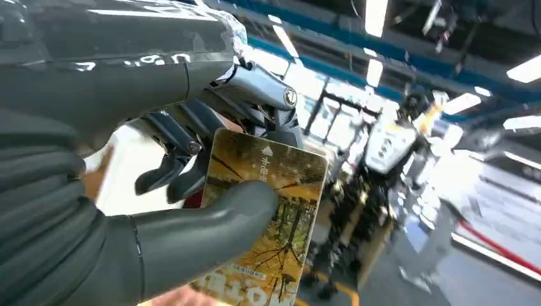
the surface at (155, 157) depth (from camera) = 45 centimetres
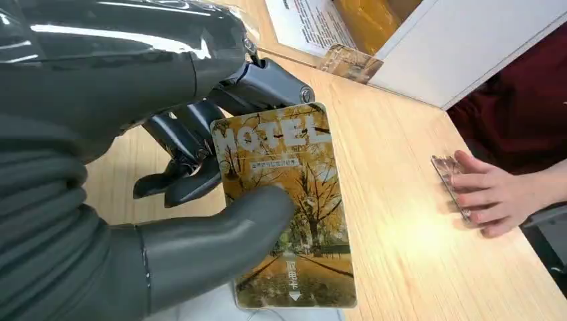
the surface at (494, 226) depth (from camera) = 31 centimetres
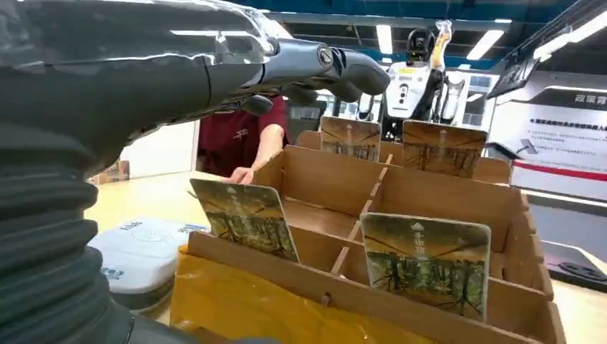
the surface at (394, 96) depth (from camera) = 185 centimetres
